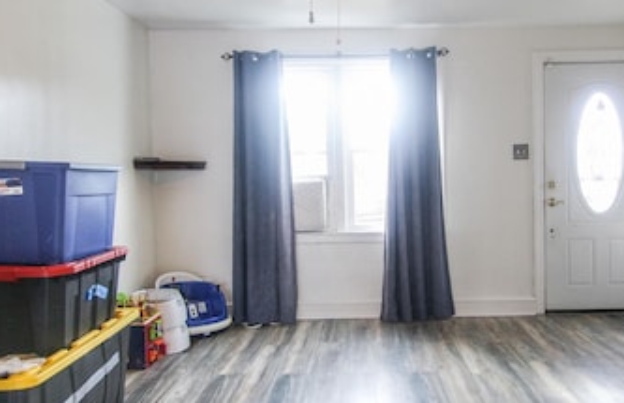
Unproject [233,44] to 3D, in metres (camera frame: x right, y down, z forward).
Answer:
(-0.68, -1.35, 4.28)

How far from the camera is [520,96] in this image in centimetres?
441

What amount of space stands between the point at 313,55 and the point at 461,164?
62.4 inches

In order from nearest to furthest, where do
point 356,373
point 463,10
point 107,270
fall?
point 107,270 < point 356,373 < point 463,10

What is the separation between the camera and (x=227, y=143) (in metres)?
4.34

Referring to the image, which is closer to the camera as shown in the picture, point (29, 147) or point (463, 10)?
point (29, 147)

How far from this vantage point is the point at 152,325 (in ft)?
11.4

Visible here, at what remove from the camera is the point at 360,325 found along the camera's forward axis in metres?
4.26

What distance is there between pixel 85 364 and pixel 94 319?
0.21 metres

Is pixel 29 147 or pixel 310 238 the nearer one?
pixel 29 147

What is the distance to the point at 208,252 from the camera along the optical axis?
172 inches

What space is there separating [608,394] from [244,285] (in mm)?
2630

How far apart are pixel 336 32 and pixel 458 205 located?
1822mm

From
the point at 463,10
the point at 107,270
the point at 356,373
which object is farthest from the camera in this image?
the point at 463,10

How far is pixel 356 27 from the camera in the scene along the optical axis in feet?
14.0

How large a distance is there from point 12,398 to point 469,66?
4017 millimetres

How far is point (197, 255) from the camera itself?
14.4ft

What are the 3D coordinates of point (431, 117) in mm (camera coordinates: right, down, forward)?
(995, -710, 4267)

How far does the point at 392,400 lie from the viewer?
2.86 metres

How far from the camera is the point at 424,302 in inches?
170

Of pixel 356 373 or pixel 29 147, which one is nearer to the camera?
pixel 29 147

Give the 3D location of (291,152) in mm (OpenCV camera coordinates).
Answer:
(-187, -424, 4353)

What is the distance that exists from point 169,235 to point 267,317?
3.65 feet
